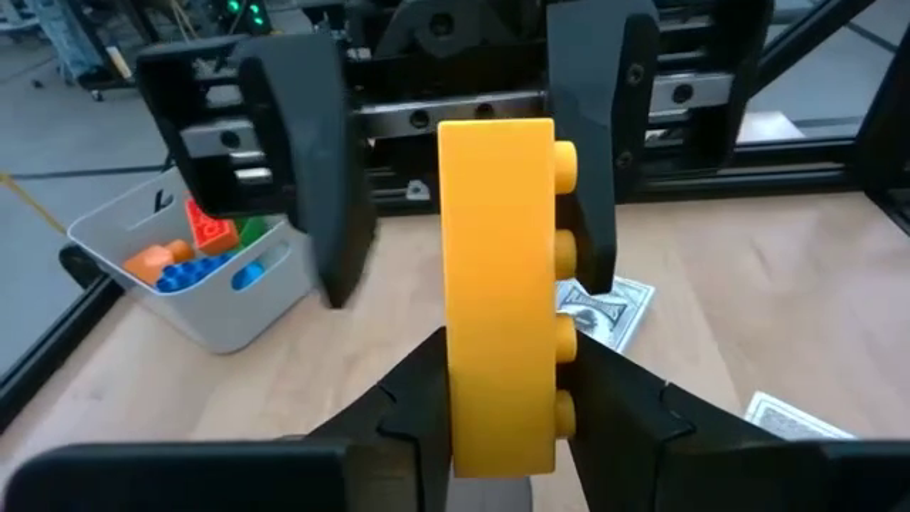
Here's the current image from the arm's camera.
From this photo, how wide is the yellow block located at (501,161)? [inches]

That'd be about 0.8 in.

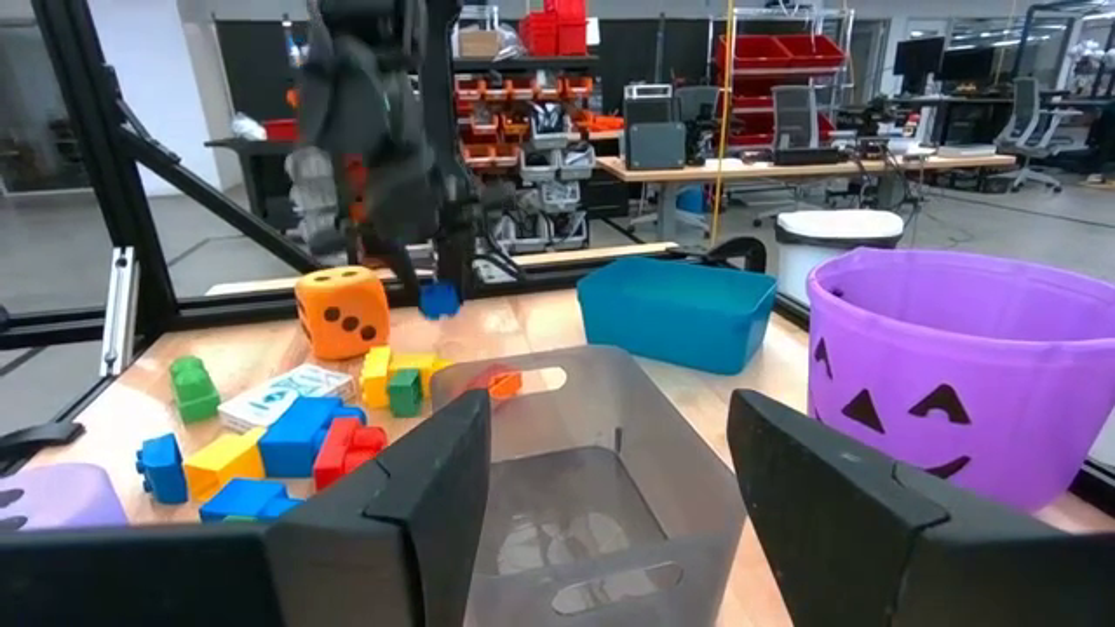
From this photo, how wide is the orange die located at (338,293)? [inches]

That'd be about 3.3 in.

